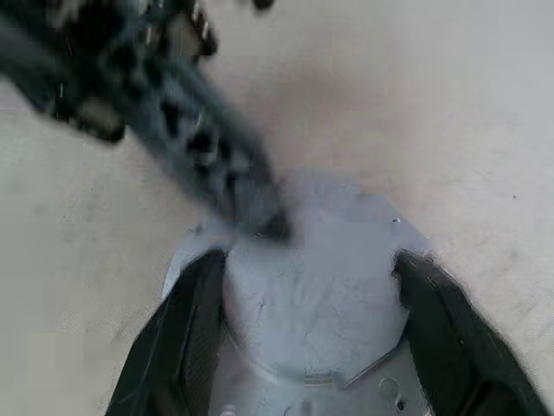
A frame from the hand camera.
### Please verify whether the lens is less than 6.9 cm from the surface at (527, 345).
No

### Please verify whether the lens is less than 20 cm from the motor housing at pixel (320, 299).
Yes

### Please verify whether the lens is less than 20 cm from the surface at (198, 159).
Yes

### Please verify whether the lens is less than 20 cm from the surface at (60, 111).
Yes

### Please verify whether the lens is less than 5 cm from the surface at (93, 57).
No

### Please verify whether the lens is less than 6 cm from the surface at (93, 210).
No

